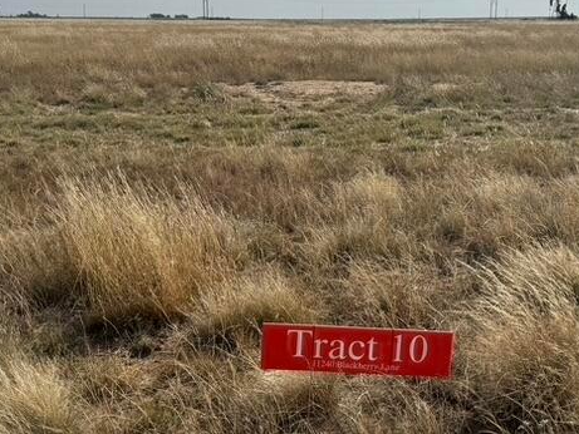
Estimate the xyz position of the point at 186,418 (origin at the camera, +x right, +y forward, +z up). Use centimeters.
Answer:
(-44, 352, -87)

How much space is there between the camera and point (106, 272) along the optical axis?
4.88m

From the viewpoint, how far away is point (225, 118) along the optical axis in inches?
596

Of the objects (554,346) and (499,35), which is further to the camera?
(499,35)

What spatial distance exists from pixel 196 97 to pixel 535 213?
1272 cm

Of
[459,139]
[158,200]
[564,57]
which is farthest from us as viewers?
[564,57]

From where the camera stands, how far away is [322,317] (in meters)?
4.70

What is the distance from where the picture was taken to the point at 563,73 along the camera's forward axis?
22001 millimetres

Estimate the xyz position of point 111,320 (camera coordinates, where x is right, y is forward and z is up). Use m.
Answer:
(-1.03, 4.70, -0.60)

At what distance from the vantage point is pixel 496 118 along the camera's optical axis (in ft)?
48.1

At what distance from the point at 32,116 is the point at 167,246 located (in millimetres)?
11166

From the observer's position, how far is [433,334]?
121 inches

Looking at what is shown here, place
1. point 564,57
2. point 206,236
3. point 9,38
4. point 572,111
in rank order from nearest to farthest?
point 206,236 → point 572,111 → point 564,57 → point 9,38

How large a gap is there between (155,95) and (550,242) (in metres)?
13.9

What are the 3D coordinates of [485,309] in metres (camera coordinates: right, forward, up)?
(1.10, 4.51, -0.52)

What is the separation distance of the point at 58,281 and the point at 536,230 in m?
3.56

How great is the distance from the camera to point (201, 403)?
3.74 metres

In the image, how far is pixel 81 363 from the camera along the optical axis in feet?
13.8

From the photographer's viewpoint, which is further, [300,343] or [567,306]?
[567,306]

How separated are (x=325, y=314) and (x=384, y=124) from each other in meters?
9.40

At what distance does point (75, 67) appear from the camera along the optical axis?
75.3 feet

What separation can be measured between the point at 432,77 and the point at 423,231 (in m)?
15.8

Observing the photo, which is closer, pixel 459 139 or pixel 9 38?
pixel 459 139
